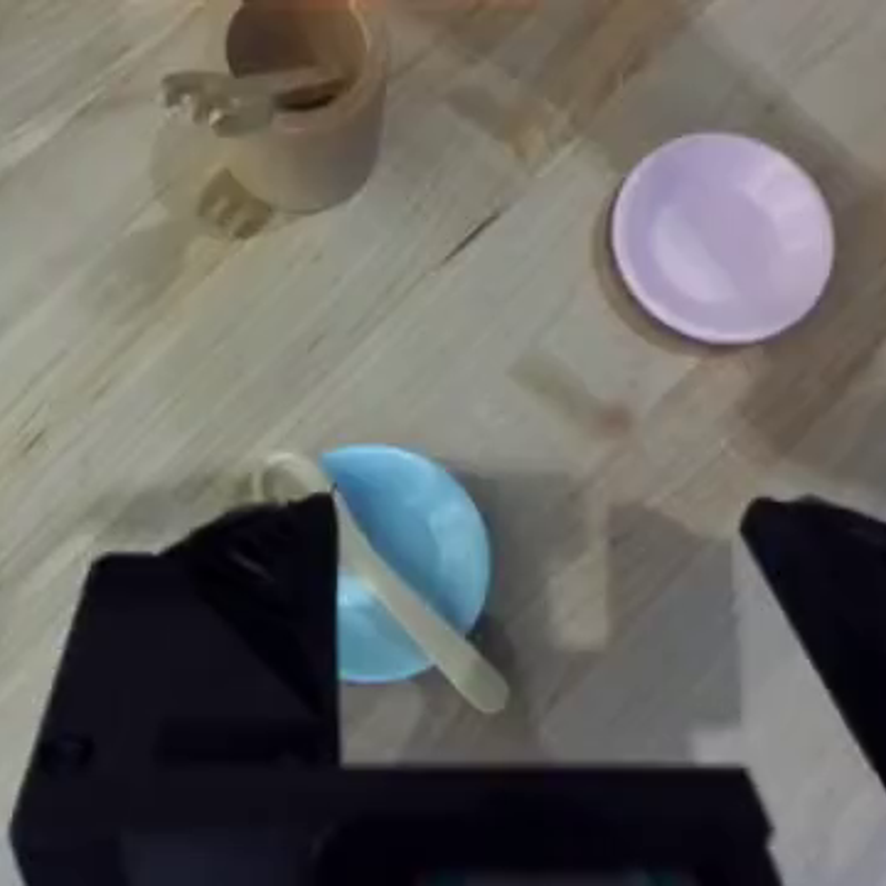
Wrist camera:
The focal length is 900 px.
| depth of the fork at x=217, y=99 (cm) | 27.7 |
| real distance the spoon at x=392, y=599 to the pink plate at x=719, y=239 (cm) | 17.9 |
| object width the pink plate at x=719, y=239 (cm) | 8.0 |
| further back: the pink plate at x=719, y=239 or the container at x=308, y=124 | pink plate |
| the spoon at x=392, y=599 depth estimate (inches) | 11.4 |
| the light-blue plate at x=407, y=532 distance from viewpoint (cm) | 30.6 |
